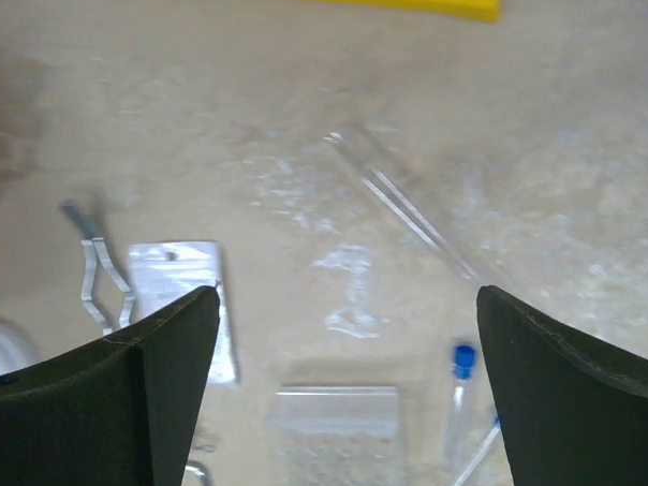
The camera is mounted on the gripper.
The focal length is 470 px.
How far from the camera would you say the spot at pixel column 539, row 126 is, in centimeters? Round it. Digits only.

24

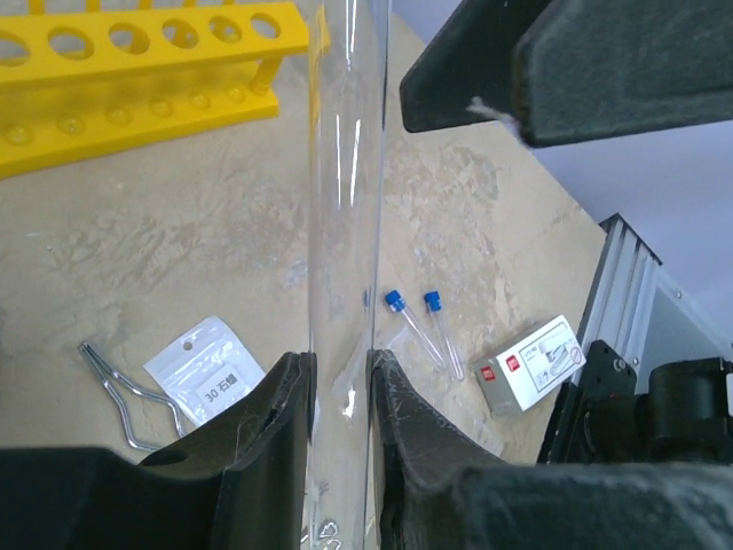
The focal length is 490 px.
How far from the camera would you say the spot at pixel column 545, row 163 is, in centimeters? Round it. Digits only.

63

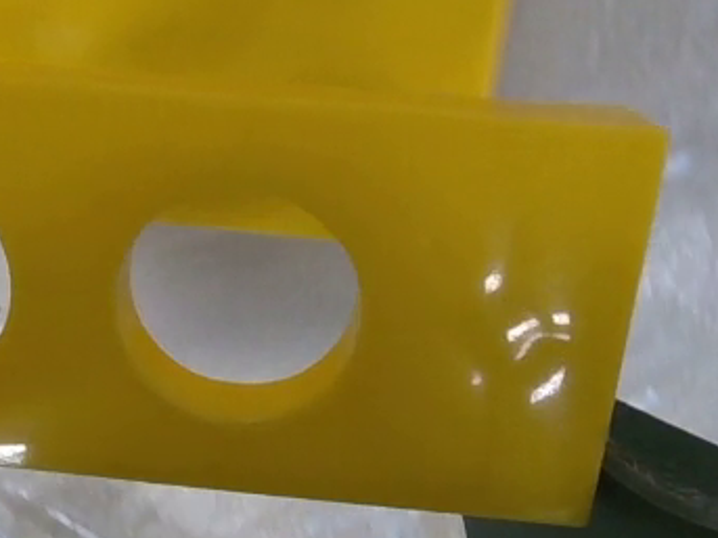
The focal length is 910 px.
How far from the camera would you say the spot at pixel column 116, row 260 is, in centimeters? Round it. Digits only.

7

